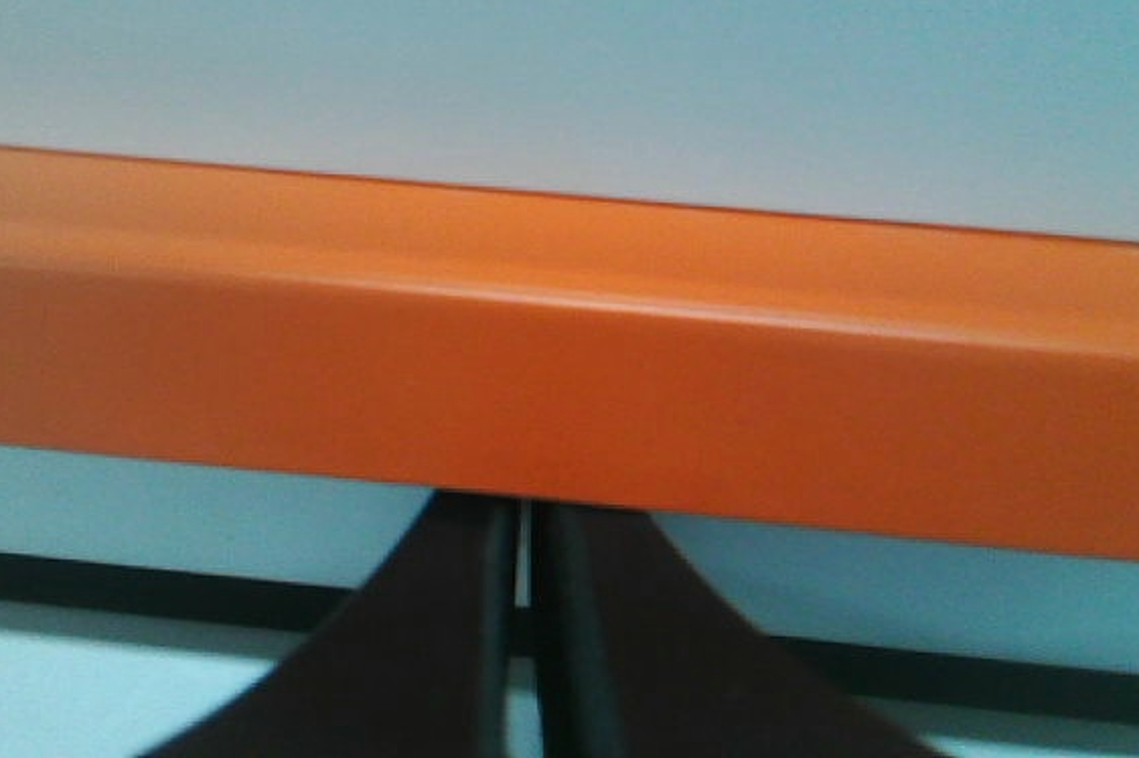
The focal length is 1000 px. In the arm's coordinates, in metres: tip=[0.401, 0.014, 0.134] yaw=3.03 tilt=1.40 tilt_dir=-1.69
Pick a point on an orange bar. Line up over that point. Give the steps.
Orange bar: pixel (807, 371)
Where the gripper would land: (528, 491)
Offset right in the picture ≈ 0.023 m
Offset up in the picture ≈ -0.020 m, ignoring height (the point only appears above the landing spot because of the viewpoint)
Picture right, in the arm's axes = (cos(yaw), sin(yaw)) = (cos(3.03), sin(3.03)) = (-0.994, 0.111)
Picture up, in the arm's axes = (-sin(yaw), cos(yaw)) = (-0.111, -0.994)
Move = offset right × picture right + offset up × picture up = 0.023 × (-0.994, 0.111) + (-0.020) × (-0.111, -0.994) = (-0.021, 0.022) m
Goal = tip + move = (0.401, 0.014) + (-0.021, 0.022) = (0.380, 0.036) m
Length of the move = √((-0.021)² + 0.022²) = 0.030 m
Lined up already (within 0.02 m)? 0.030 ≥ 0.02, so no
